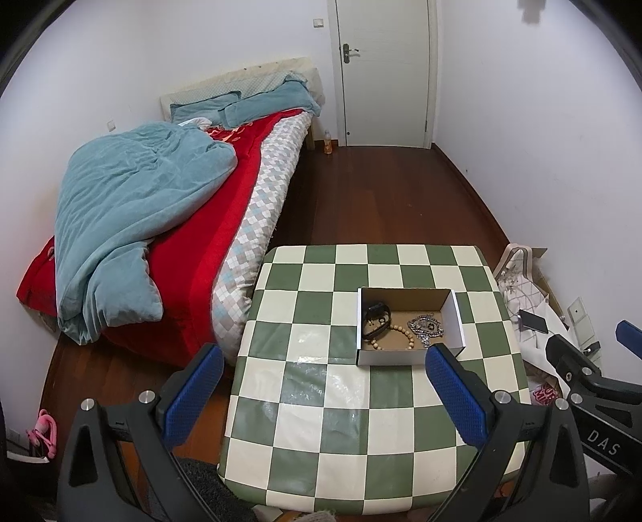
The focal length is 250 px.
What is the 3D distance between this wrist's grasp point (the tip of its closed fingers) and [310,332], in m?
0.341

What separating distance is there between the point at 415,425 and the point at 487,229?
140.7cm

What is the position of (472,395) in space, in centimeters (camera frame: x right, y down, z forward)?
(5.3, 4.3, 6.7)

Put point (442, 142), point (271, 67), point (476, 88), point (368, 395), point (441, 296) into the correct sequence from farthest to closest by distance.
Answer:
point (442, 142) > point (271, 67) > point (476, 88) > point (441, 296) > point (368, 395)

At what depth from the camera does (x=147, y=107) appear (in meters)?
1.587

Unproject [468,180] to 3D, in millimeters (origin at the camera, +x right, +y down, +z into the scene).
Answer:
(1082, -684, 1519)

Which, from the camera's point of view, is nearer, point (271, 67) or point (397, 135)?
point (271, 67)

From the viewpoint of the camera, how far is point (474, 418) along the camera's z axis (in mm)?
61

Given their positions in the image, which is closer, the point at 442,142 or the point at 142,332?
the point at 142,332

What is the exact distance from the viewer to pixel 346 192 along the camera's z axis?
159.5cm

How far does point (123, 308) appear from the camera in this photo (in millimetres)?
410

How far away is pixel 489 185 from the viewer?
1.230m

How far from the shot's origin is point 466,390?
0.071m

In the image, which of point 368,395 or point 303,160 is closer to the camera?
point 368,395

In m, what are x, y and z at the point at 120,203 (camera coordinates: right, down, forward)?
(-0.614, -0.209, 0.535)

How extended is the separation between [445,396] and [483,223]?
63.87 inches

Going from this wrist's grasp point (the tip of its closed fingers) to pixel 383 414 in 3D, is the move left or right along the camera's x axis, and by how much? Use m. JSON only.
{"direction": "right", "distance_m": 0.099}

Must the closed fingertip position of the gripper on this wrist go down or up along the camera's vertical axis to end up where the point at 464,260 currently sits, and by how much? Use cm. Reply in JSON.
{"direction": "up", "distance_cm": 6.5}

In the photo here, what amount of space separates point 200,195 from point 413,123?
6.957 feet

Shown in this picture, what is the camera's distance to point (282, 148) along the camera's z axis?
3.551 ft

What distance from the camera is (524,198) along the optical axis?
0.897 metres

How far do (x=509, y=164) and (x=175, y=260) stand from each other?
1.562 meters

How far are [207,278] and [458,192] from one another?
68.90 inches

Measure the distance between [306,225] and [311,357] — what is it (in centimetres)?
105.4

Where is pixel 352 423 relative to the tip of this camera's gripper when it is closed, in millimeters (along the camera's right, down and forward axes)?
(48, 209, 212)

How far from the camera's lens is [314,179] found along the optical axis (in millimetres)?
1751

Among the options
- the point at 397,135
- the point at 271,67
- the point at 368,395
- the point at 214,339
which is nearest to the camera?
the point at 368,395
